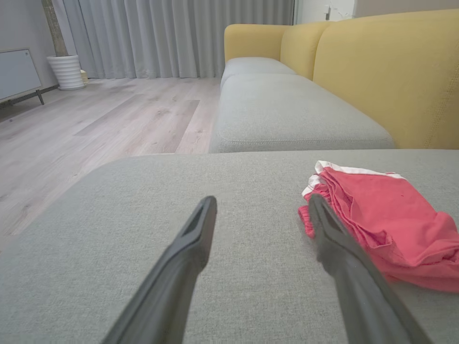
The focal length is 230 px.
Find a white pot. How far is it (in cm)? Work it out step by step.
Position in the image: (67, 71)
Edge pixels: (55, 74), (80, 69)
Size in the image = √((80 − 55)² + (74 − 69)²) = 25 px
Physical size ≈ 28.0 cm
Distance from the camera = focal length × physical size ÷ size in the image = 230 × 28.0 ÷ 25 = 257.6 cm
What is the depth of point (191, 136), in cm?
154.0
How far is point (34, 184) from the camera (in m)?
1.026
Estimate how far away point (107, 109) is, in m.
2.018
